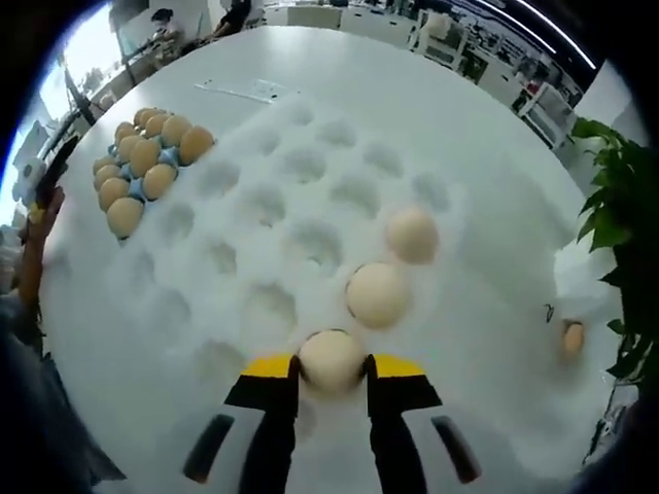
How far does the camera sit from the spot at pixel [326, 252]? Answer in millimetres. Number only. 148
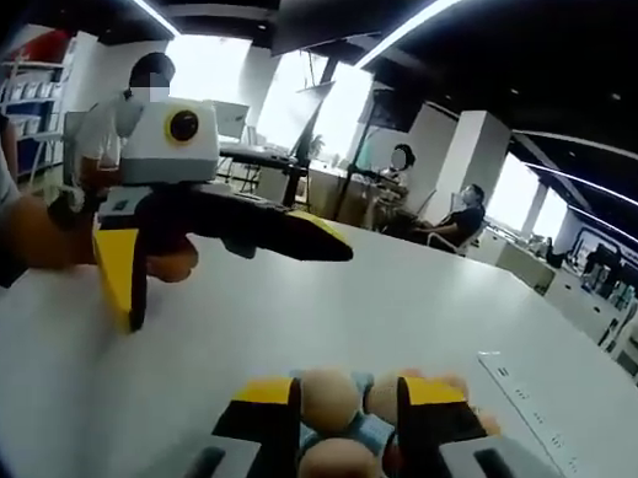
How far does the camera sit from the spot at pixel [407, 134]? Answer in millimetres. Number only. 4196
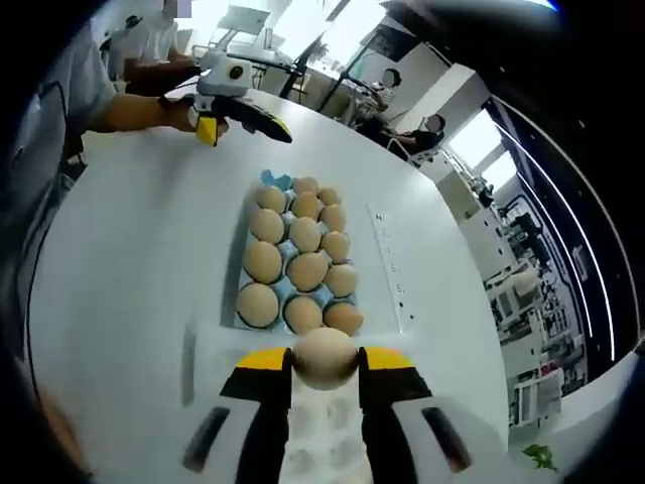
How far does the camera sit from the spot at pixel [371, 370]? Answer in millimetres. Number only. 84
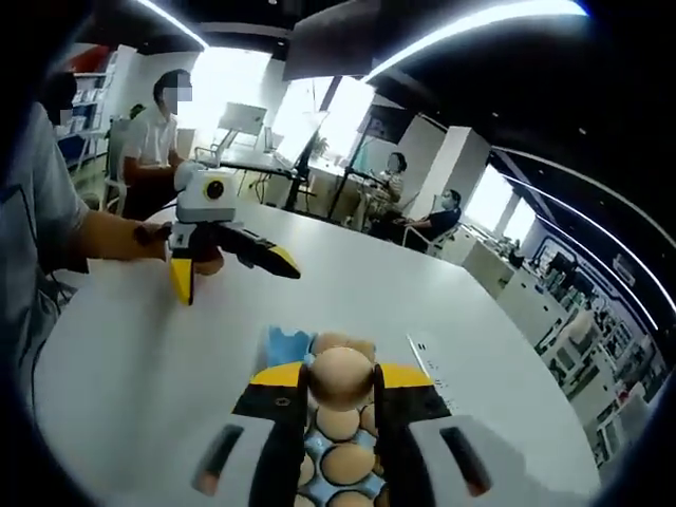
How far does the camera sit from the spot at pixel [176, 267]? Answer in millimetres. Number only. 161
